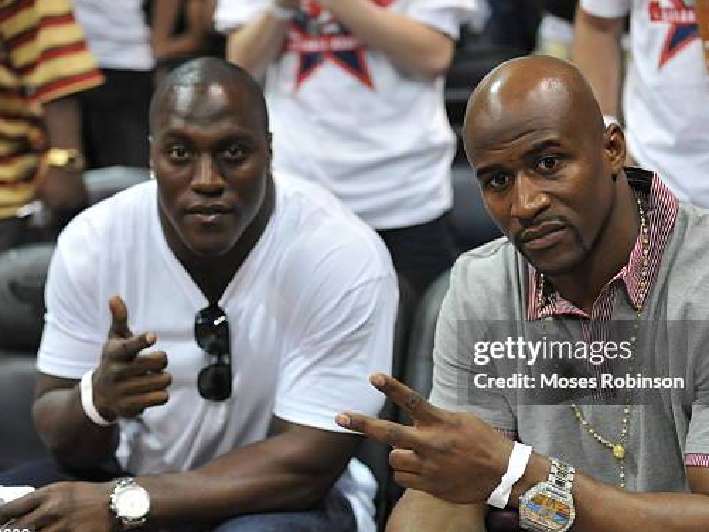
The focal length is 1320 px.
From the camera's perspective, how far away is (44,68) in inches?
129

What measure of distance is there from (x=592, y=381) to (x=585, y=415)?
6 cm

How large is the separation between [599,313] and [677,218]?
0.67ft

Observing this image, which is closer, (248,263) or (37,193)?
(248,263)

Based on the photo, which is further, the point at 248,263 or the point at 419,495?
the point at 248,263

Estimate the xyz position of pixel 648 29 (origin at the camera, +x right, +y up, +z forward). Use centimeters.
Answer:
(62, 50, 276)

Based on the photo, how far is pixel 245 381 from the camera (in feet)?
8.59

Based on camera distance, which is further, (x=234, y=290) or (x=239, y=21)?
(x=239, y=21)

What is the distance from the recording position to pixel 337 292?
8.40 feet

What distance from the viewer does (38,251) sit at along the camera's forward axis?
3091 millimetres

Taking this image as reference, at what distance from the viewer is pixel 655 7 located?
8.98 ft

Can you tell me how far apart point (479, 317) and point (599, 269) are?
23cm

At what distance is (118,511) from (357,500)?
51cm

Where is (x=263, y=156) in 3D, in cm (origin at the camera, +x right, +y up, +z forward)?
(-18, 22, 260)

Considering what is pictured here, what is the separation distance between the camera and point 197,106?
2553 millimetres

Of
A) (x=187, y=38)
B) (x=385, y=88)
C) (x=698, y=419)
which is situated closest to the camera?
(x=698, y=419)

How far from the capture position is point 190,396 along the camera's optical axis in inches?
103

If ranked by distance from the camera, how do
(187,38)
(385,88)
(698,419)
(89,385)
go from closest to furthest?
(698,419) < (89,385) < (385,88) < (187,38)

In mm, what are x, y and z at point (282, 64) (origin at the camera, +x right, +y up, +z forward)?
(-176, 492, 3225)

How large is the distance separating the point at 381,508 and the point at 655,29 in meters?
1.15

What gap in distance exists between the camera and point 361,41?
10.2 feet

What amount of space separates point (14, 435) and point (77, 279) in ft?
1.68

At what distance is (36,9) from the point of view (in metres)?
3.25
